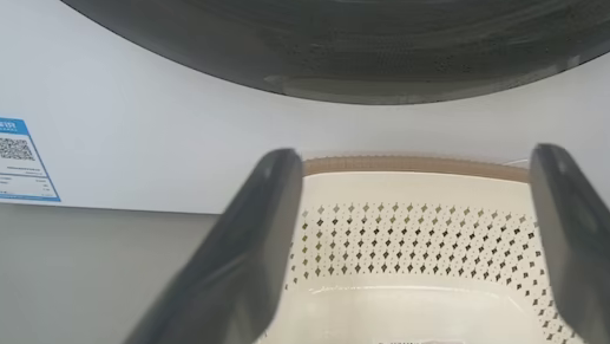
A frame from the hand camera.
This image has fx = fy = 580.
Along the camera's viewing axis, point (301, 128) is 0.473 m out.
Between point (109, 227) and point (556, 338), the greater distance from the camera belongs to point (109, 227).
The range from the camera to point (489, 273) is 0.547 m.
Comparing point (64, 325) and point (7, 82), the smaller distance from the camera belongs to point (7, 82).
The distance of point (181, 242) from point (64, 325) is about 0.114 m.
